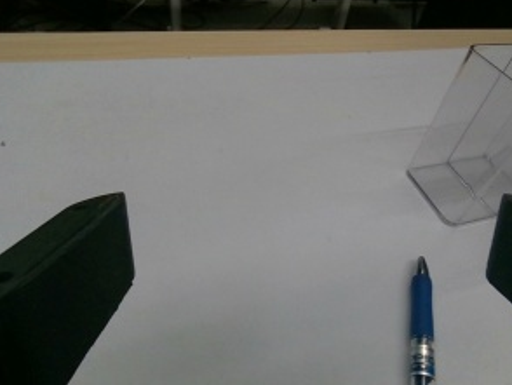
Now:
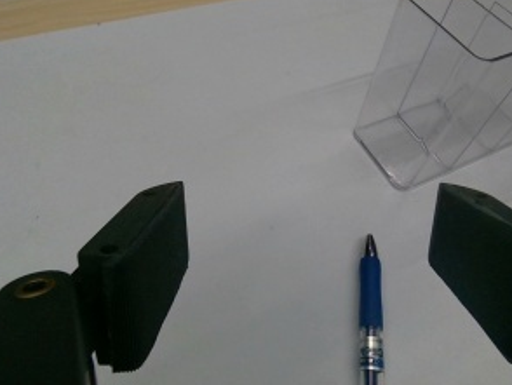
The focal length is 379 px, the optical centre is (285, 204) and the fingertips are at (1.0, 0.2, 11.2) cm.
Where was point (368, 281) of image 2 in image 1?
[420, 296]
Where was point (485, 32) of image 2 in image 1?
out of view
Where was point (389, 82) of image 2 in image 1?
[440, 136]
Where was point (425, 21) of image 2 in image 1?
[489, 70]
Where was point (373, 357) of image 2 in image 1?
[425, 364]
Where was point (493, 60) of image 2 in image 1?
out of view
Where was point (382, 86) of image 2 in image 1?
[434, 137]
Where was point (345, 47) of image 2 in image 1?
[399, 105]
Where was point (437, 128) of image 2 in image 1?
[483, 178]
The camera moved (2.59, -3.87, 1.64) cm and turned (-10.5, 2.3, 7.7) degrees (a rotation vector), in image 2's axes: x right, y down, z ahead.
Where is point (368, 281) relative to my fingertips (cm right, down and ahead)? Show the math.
In image 1: (420, 296)
Lens distortion: small
Corrected for the turn = (420, 296) rotated by (10.5, -2.3, -7.7) degrees = (406, 207)
Shift in y = 207 - 281 = -74 px
Pixels from centre = 207 - 204 = 3 px
Depth = (focal length · move down - pixels from centre · move ahead) / shift = (379 · (-3.87) - 3 · 1.64) / (-74) = (-1466.73 - 4.92) / (-74) = -1471.65 / (-74) = 19.9 cm
Right of the camera = (x - centre x) · depth / focal length = (368 - 285) · 19.9 / 379 = 4.4 cm
Down from the camera = (y - centre y) · depth / focal length = (281 - 204) · 19.9 / 379 = 4.0 cm
Offset = (right, down, depth) - fingertips = (4.4, 4.0, 19.9) - (1.0, 0.2, 11.2) = (3.4, 3.8, 8.7) cm
Between the fingers? no
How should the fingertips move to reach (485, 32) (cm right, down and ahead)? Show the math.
In image 1: out of view, so can't triangulate
Depth ≈ 23.8 cm
Right of the camera = (x - centre x) · depth / focal length = (485 - 285) · 23.8 / 379 = 12.6 cm
Down from the camera = (y - centre y) · depth / focal length = (32 - 204) · 23.8 / 379 = -10.8 cm
Offset = (right, down, depth) - fingertips = (12.6, -10.8, 23.8) - (1.0, 0.2, 11.2) = (11.6, -11.0, 12.6) cm
Between the fingers? no
